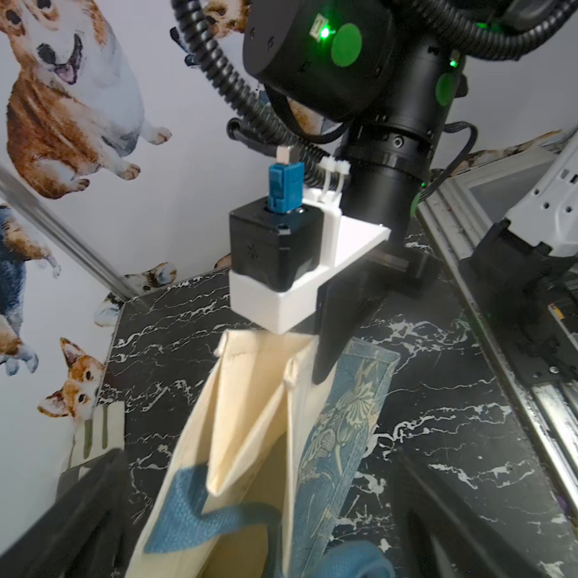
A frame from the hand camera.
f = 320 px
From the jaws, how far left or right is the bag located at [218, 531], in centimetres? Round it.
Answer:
left by 2 cm
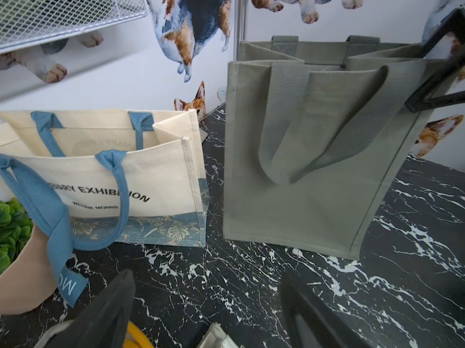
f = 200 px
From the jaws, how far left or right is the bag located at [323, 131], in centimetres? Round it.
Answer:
right by 15 cm
